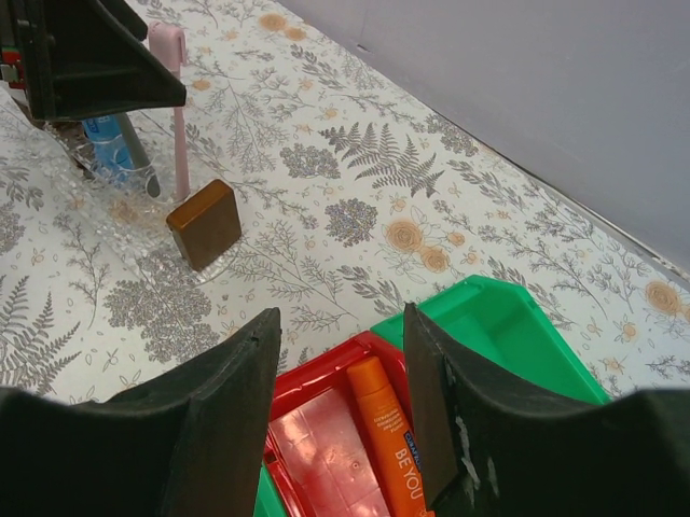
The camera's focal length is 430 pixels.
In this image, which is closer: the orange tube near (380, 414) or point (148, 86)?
That would be point (148, 86).
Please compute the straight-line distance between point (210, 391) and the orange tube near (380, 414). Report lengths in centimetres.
Straight line: 26.1 centimeters.
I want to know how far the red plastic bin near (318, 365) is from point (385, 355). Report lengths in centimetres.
Looks like 5.6 centimeters.
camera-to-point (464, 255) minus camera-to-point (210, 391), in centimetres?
Around 37.6 centimeters, I think.
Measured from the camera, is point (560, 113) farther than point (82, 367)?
yep
